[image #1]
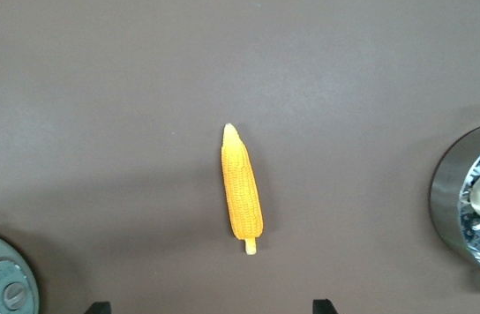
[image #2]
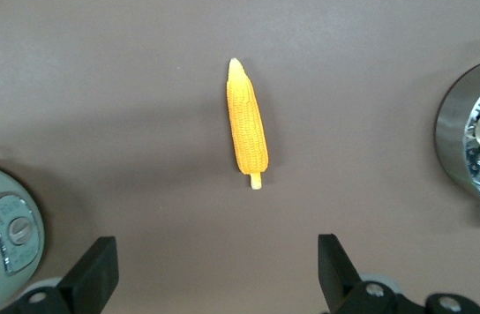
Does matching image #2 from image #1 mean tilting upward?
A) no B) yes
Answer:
A)
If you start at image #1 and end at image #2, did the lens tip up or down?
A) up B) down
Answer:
B)
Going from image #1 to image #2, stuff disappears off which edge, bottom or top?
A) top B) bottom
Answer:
A)
